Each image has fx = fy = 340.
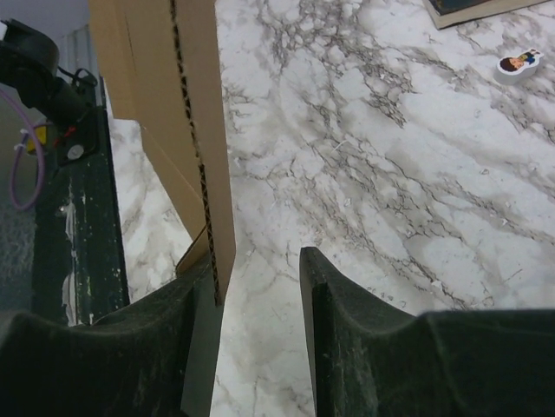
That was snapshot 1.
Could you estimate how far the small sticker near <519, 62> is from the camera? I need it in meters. 0.387
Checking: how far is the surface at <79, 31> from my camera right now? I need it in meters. 0.733
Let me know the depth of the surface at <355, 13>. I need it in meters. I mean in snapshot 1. 0.523
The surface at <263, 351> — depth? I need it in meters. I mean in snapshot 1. 0.330
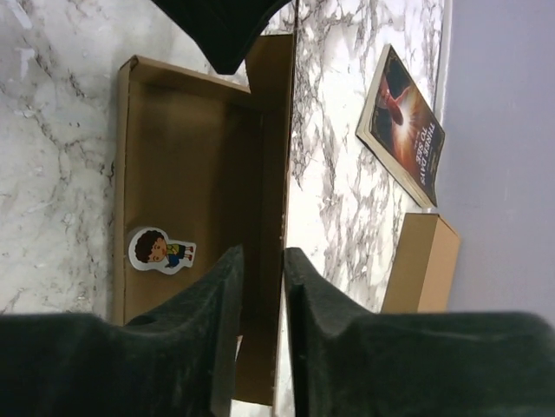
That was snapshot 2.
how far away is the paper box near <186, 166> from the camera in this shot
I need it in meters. 0.268
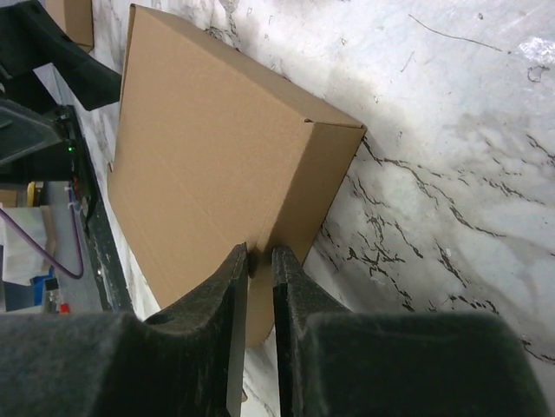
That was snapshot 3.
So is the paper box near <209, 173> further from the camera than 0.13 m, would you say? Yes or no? yes
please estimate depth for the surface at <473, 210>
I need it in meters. 0.109
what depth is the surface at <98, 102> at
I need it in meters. 0.334
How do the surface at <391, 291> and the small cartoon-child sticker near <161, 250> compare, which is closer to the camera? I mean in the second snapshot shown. small cartoon-child sticker near <161, 250>
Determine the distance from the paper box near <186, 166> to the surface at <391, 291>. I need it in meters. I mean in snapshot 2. 0.347
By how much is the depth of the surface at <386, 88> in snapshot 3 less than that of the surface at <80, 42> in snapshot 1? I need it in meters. 0.582
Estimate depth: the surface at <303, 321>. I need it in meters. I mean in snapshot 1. 0.334
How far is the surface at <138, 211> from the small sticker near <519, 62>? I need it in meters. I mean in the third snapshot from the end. 0.499
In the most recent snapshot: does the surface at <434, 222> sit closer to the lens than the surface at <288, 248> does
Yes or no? yes
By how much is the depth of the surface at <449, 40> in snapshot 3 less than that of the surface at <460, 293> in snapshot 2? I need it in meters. 0.419
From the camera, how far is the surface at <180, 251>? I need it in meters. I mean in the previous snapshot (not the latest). 0.258
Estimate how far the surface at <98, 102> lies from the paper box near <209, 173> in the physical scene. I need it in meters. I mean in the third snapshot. 0.235
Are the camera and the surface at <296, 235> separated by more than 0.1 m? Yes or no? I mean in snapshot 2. yes
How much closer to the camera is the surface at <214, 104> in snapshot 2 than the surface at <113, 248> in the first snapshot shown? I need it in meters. 0.157
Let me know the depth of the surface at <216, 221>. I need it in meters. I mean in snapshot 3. 0.170
